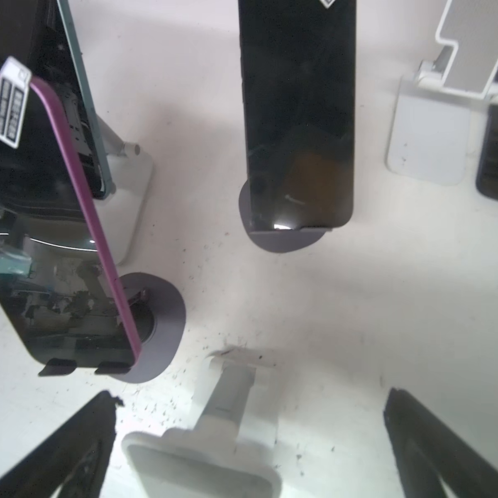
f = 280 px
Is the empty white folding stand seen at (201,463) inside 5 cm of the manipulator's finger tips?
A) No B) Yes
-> B
